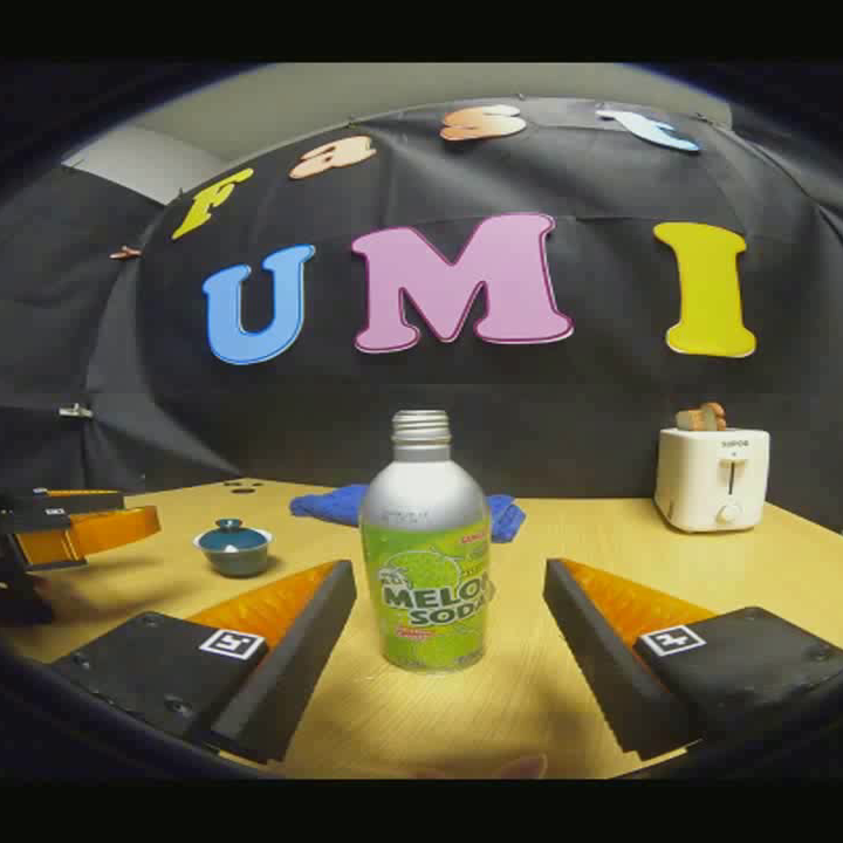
Input: If someone meant to list the bottle at (426, 516) and the teal teacup lid from right to left but mistakenly went left to right, which would they name first, the bottle at (426, 516) or the teal teacup lid?
Output: The teal teacup lid
Input: Would nudging the camera leftward bring the teal teacup lid closer to the middle of the view?
Output: Yes
Input: If the true camera distance of the teal teacup lid were mistakenly recorded as the distance of the bottle at (426, 516), would the recorded value for the bottle at (426, 516) be too low or too high?
Output: Too high
